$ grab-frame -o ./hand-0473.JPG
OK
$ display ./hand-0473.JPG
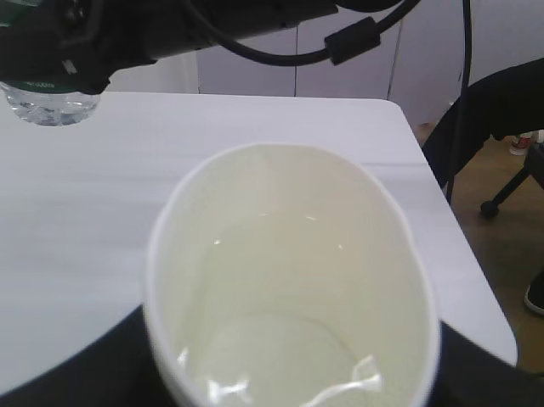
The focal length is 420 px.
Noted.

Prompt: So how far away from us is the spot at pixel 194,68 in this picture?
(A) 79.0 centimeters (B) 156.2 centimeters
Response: (B) 156.2 centimeters

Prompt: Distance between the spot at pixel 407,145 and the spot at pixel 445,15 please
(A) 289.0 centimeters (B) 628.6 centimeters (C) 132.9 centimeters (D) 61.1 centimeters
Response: (C) 132.9 centimeters

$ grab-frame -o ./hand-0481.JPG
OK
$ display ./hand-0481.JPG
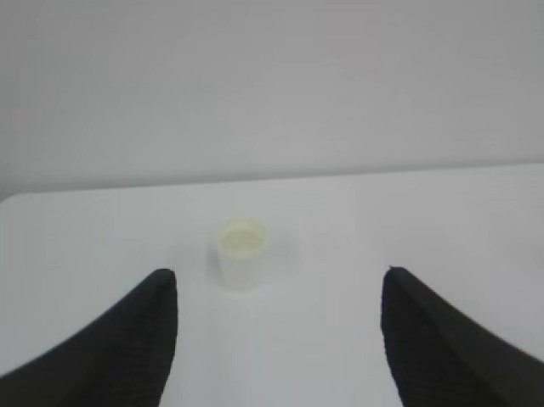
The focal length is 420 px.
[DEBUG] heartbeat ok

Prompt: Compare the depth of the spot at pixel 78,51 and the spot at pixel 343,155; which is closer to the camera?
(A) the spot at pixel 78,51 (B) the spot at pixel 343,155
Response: (A) the spot at pixel 78,51

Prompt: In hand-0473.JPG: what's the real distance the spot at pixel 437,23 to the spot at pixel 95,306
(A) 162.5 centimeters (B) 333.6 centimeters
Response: (A) 162.5 centimeters

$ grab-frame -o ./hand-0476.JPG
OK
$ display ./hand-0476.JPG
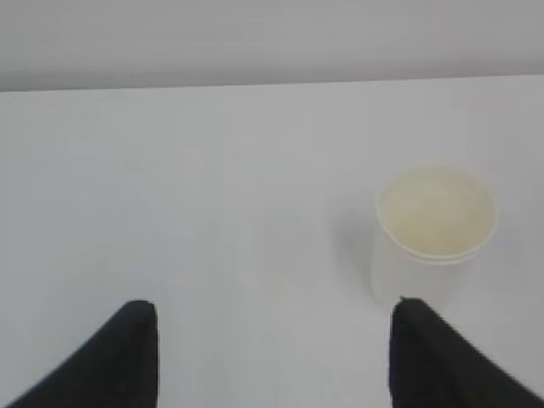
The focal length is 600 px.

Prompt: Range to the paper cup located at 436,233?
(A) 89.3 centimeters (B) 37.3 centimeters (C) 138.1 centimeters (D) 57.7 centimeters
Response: (B) 37.3 centimeters

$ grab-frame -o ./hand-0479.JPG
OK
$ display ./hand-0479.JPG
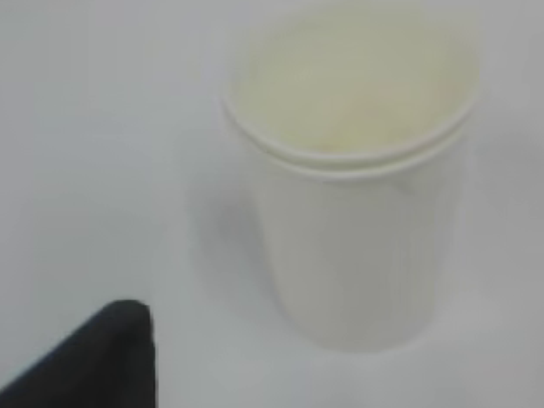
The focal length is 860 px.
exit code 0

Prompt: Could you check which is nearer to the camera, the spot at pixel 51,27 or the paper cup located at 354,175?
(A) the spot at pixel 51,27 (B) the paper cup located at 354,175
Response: (B) the paper cup located at 354,175

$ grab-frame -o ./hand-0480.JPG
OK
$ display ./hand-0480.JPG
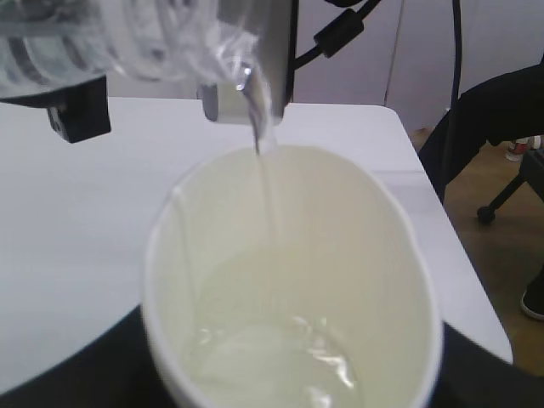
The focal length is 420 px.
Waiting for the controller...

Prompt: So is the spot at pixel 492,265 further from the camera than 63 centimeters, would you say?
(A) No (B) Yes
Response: (B) Yes

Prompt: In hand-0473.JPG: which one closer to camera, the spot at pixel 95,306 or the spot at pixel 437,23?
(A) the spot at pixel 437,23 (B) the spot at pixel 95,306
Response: (B) the spot at pixel 95,306

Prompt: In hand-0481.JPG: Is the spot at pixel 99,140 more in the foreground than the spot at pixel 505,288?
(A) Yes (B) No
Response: (B) No

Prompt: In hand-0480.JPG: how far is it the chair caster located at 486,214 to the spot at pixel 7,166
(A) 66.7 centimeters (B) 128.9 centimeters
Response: (B) 128.9 centimeters

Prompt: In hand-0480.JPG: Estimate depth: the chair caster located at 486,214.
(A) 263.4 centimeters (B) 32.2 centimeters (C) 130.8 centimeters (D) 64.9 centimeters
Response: (C) 130.8 centimeters

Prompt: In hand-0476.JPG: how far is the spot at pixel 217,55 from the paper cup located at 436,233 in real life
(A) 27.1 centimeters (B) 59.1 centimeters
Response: (A) 27.1 centimeters

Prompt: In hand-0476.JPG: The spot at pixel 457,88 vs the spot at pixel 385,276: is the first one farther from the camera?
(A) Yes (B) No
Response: (A) Yes

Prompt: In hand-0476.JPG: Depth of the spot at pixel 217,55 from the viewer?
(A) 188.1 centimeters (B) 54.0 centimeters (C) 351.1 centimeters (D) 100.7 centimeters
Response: (B) 54.0 centimeters

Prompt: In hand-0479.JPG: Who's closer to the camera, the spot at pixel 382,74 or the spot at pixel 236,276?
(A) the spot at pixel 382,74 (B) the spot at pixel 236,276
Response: (A) the spot at pixel 382,74

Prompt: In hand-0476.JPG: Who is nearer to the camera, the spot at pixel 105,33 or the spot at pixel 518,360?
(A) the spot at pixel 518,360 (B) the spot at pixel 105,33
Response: (A) the spot at pixel 518,360

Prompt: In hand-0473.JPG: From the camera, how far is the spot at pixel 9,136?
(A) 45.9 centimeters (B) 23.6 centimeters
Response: (A) 45.9 centimeters

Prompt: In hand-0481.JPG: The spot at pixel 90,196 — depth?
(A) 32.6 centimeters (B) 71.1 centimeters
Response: (B) 71.1 centimeters

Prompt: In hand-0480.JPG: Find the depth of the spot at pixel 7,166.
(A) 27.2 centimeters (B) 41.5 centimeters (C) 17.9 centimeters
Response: (B) 41.5 centimeters

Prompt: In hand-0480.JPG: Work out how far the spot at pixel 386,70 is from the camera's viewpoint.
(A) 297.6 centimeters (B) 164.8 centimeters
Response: (B) 164.8 centimeters

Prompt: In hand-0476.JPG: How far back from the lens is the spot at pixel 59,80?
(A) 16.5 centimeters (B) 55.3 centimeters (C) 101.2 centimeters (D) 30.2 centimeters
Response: (B) 55.3 centimeters

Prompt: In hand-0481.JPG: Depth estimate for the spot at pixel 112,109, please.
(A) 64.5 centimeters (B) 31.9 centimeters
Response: (A) 64.5 centimeters

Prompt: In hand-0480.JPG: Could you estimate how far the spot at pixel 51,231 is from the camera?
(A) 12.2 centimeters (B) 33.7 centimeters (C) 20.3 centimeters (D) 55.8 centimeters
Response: (B) 33.7 centimeters

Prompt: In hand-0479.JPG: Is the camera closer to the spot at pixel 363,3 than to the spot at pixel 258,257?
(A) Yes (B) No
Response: (A) Yes

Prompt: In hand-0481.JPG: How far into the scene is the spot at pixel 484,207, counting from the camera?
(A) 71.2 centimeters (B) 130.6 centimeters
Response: (A) 71.2 centimeters

